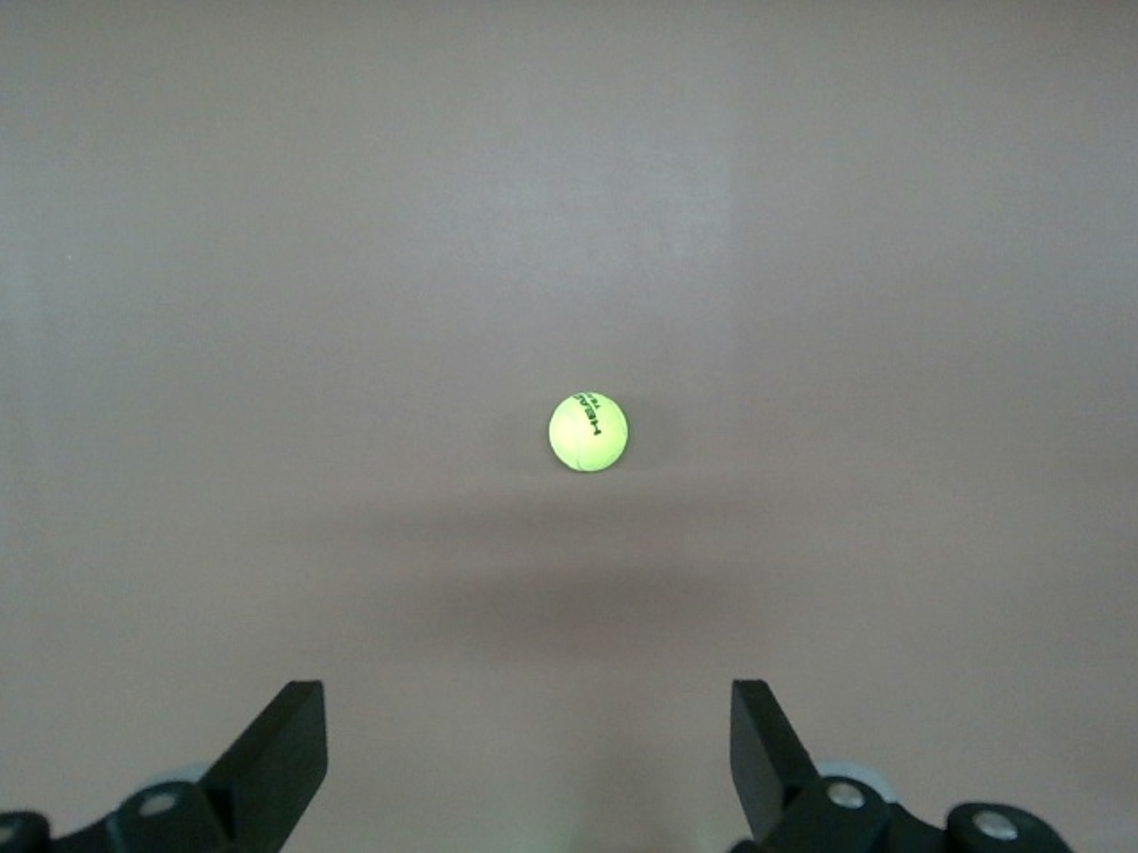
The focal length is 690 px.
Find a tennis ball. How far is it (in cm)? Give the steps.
Position in the image: (587, 425)
Opposite edges: (588, 393), (588, 471)
Span in pixels = 471 - 393 = 78 px
True span ≈ 6.4 cm
Depth = focal length × true span / span in pixels = 690 × 6.4 / 78 = 56.6 cm
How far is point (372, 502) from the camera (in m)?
0.625
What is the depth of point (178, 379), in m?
0.611
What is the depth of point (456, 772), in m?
0.661
